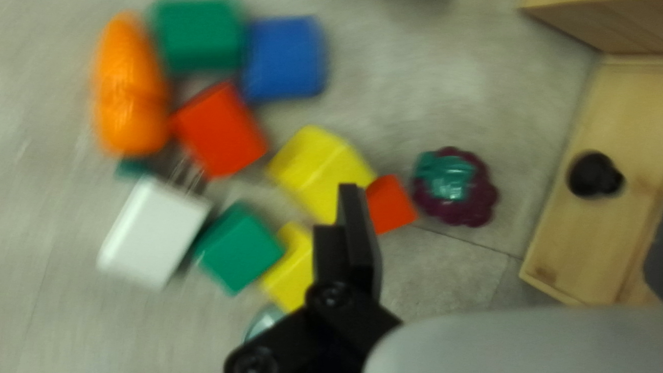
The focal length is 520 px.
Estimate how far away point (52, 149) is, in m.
0.274
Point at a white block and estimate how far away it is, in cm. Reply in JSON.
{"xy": [163, 214], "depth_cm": 27.5}
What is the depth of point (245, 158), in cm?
27.2
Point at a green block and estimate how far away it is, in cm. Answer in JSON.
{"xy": [198, 25], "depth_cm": 24.9}
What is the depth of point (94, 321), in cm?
30.3
